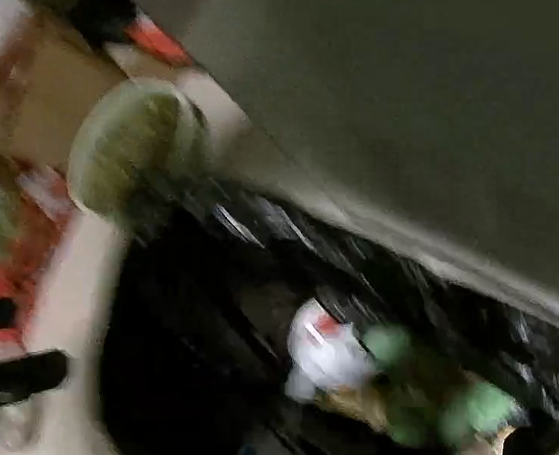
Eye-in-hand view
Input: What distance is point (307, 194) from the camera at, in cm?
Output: 78.6 centimeters
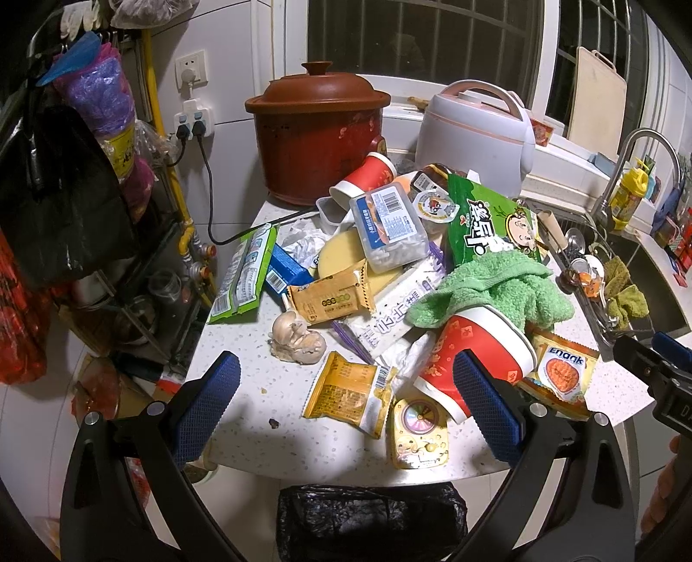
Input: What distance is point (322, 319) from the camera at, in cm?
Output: 25.5 centimeters
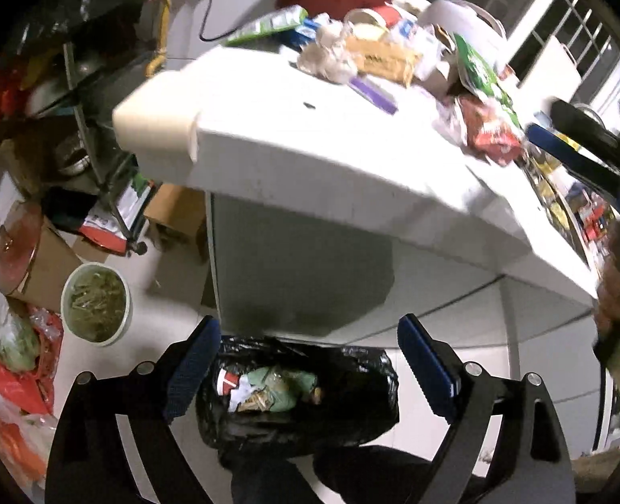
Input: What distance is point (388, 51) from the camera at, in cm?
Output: 17.0 centimeters
